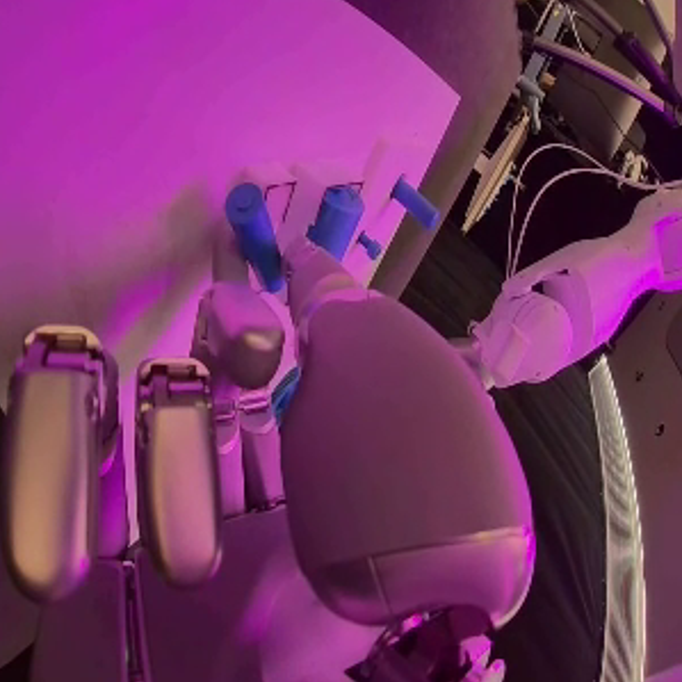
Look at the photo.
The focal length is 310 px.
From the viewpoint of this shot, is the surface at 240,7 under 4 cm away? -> nope
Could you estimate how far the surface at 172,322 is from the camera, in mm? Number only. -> 131
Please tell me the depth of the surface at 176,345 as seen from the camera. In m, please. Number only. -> 0.143
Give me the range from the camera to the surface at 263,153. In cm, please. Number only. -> 11.9
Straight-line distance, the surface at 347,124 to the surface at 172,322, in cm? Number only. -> 12.7
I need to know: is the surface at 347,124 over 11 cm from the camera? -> yep
